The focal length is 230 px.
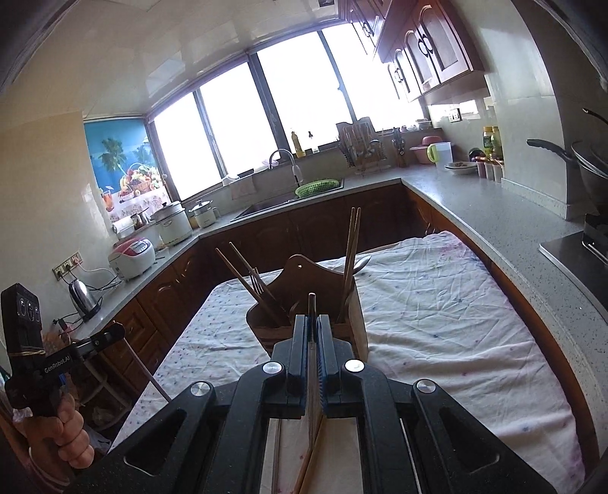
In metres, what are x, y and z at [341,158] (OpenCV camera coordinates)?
(0.250, -0.779, 1.665)

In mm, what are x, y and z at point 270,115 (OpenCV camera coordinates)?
(-334, -1269, 1754)

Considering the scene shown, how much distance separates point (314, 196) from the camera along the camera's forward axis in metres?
1.36

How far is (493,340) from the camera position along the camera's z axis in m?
0.26

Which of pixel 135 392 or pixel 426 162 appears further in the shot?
pixel 426 162

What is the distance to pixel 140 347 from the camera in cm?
91.2

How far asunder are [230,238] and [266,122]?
3.699ft

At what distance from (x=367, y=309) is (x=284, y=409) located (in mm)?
406

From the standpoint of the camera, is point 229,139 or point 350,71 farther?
point 229,139

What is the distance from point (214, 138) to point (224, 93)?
0.46m

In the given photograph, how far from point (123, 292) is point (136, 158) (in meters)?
1.53

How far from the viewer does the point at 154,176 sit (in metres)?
1.92

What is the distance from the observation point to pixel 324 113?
170.3 cm

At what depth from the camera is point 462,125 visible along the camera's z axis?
1090 millimetres

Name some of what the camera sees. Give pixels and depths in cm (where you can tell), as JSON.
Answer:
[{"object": "floral tablecloth", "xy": [436, 323], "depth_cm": 34.5}, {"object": "kettle", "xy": [81, 300]}, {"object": "wooden utensil holder", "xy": [357, 323], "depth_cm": 28.9}, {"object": "fork", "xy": [255, 284]}]

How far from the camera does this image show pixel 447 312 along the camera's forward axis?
355 mm

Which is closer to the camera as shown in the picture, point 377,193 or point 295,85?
point 377,193

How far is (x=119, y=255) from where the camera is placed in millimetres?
1031
